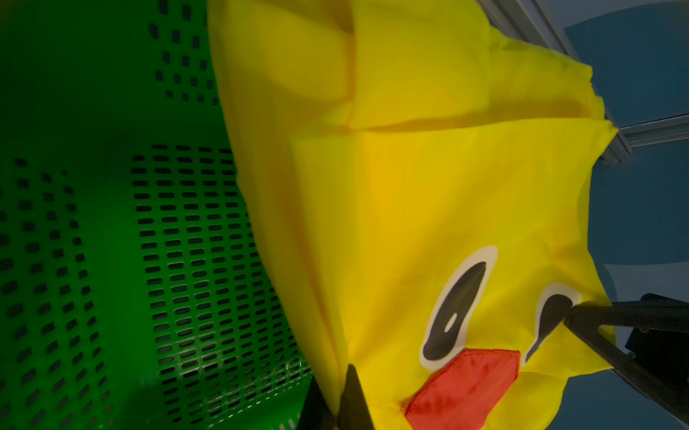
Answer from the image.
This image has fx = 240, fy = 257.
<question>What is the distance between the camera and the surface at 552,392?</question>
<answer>17.7cm or so.</answer>
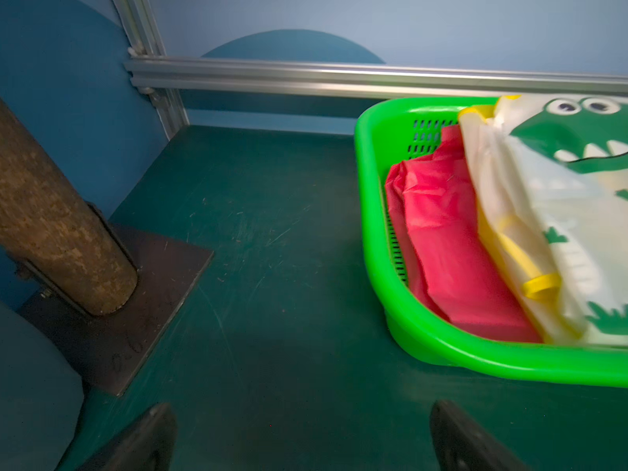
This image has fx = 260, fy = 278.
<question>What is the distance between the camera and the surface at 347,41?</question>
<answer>39.3cm or so.</answer>
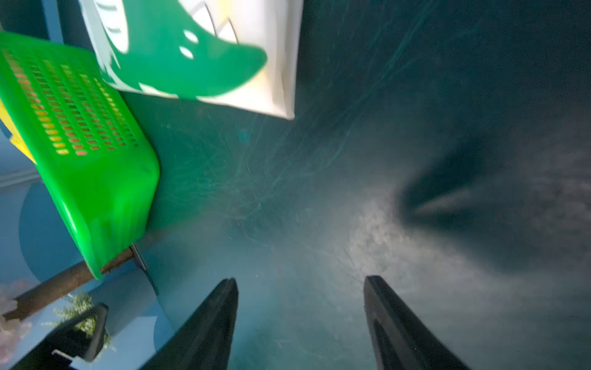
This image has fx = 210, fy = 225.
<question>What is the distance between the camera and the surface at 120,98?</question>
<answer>26.0cm or so.</answer>
